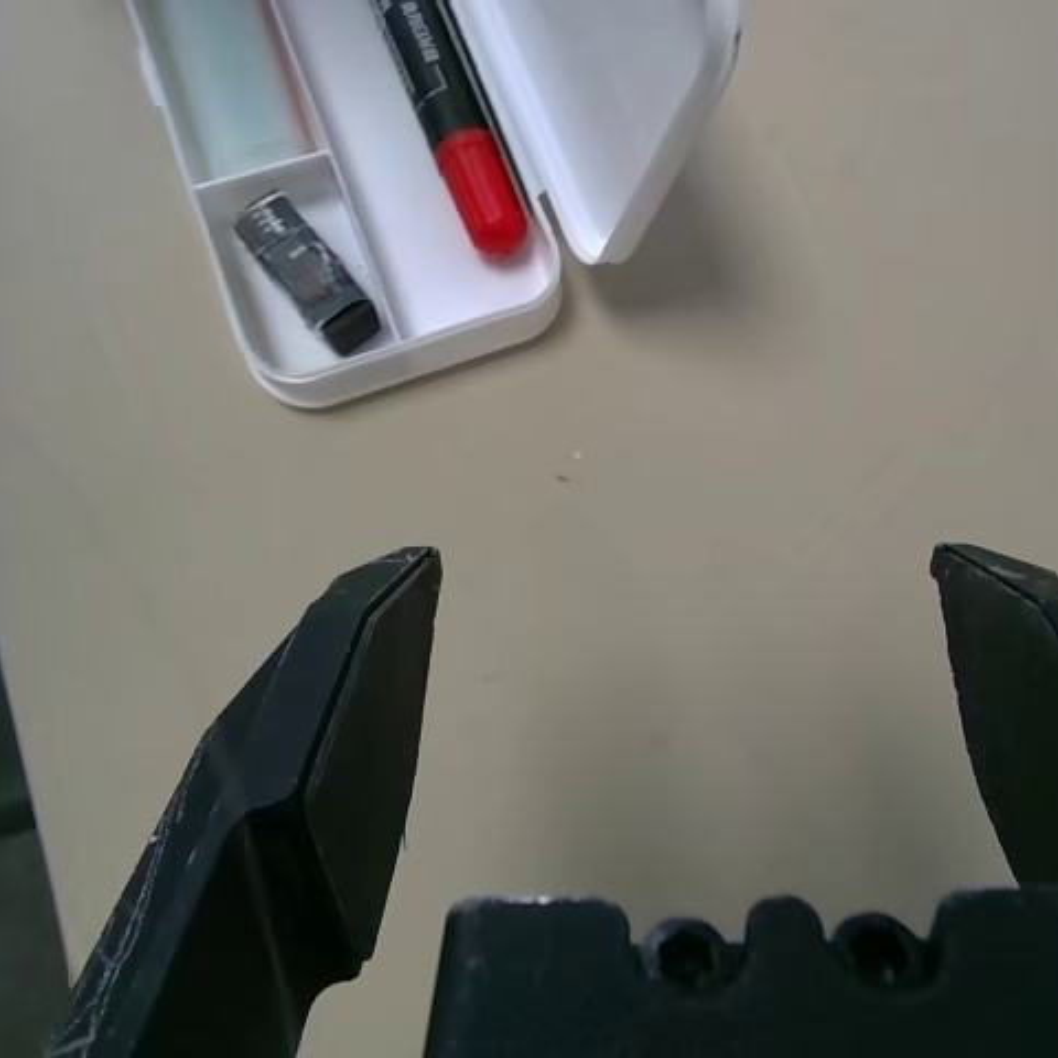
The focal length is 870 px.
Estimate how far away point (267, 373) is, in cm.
22.2
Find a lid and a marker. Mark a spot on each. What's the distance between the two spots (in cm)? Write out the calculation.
Lid: pixel (611, 87), depth ≈ 20.8 cm
Marker: pixel (439, 82), depth ≈ 24.0 cm
Difference in the image plane ≈ 5.1 cm
Depth difference = 24.0 - 20.8 = 3.2 cm
Straight-line distance = sqrt(difference in the image plane^2 + depth difference^2) = sqrt(5.1^2 + 3.2^2) = 6.0 cm
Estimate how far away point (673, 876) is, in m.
0.213
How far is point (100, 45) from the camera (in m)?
0.247
